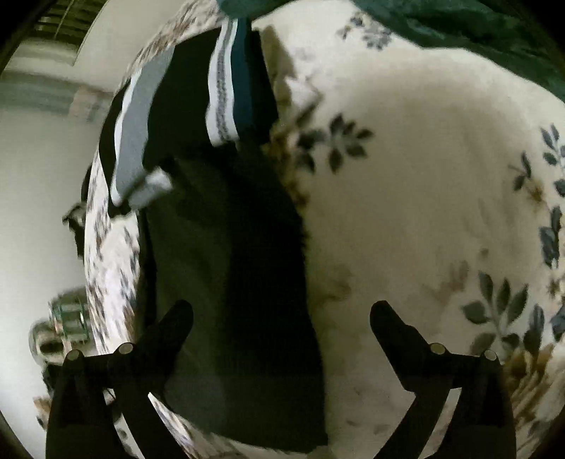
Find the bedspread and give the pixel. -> (423,211)
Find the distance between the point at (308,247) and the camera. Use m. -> 0.195
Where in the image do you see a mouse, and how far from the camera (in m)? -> mouse not visible
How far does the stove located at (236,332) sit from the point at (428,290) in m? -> stove not visible
